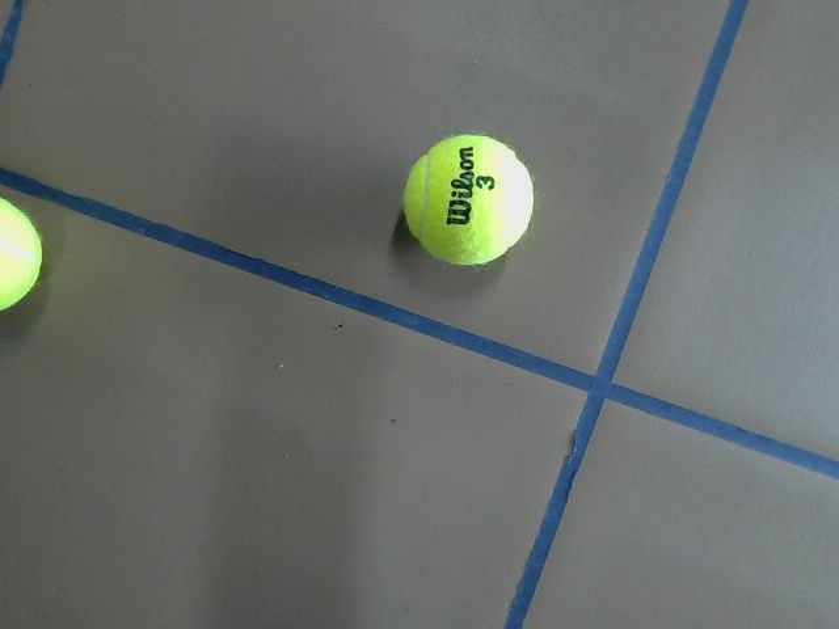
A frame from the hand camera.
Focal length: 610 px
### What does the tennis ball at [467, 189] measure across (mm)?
Something like 64 millimeters.

